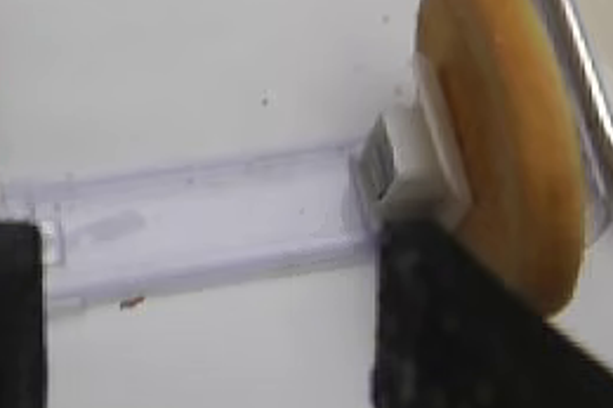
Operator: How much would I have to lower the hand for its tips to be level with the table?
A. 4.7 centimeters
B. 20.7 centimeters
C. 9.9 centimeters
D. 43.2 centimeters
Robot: B
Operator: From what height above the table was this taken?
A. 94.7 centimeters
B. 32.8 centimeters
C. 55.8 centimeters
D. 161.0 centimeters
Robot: B
